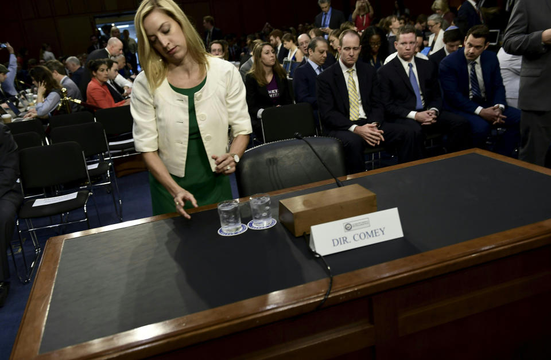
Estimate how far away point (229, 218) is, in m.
1.438
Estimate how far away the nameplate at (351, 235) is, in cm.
124.0
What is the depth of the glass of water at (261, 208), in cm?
146.9
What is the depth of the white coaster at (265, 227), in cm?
144.2
